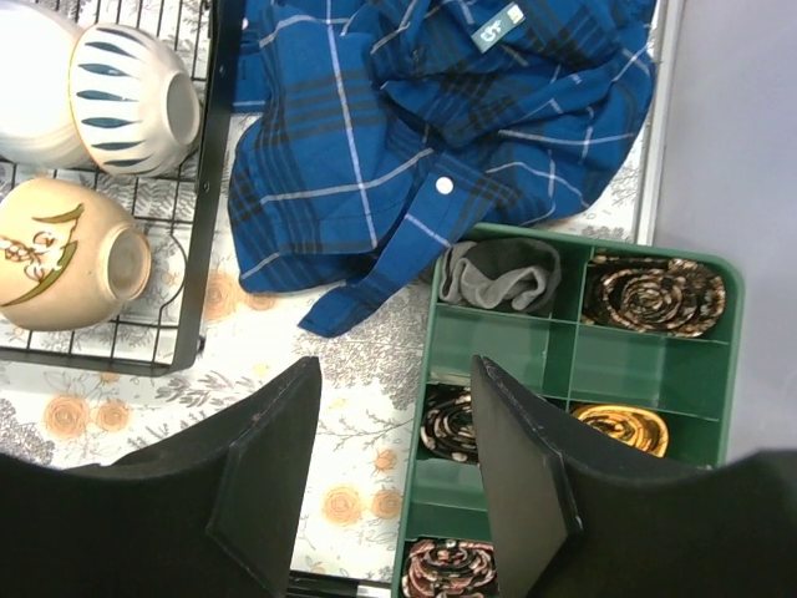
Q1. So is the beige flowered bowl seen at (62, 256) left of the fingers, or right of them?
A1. left

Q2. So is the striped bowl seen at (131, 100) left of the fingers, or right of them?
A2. left

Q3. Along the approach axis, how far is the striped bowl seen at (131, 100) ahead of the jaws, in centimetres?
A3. 24.1 cm

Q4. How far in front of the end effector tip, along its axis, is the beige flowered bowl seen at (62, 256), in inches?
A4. 5.9 in

